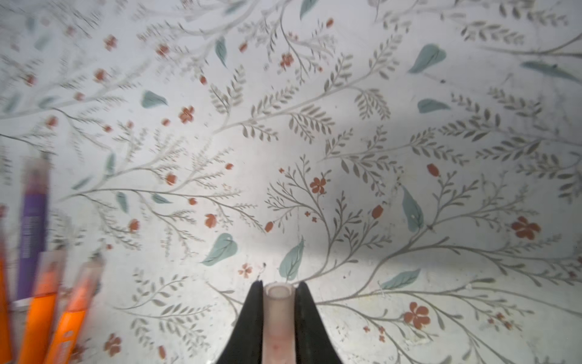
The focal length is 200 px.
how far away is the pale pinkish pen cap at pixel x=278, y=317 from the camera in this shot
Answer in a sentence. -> The pale pinkish pen cap at pixel x=278, y=317 lies at roughly 9.2 cm from the camera.
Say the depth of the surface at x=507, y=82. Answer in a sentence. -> Looking through the camera, the surface at x=507, y=82 is about 15.2 cm away.
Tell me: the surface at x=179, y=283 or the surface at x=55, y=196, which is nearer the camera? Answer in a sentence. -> Of the surface at x=179, y=283 and the surface at x=55, y=196, nearest the camera position is the surface at x=179, y=283.
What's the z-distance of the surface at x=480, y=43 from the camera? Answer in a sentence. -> The camera sees the surface at x=480, y=43 at a depth of 16.0 cm.
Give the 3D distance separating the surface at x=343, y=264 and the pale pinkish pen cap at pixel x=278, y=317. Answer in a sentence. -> The real-world distance between the surface at x=343, y=264 and the pale pinkish pen cap at pixel x=278, y=317 is approximately 7.6 cm.
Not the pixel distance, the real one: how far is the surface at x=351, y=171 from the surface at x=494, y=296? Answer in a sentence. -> The Euclidean distance from the surface at x=351, y=171 to the surface at x=494, y=296 measures 11.7 cm.
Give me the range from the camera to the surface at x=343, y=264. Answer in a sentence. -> The camera is separated from the surface at x=343, y=264 by 15.2 cm.
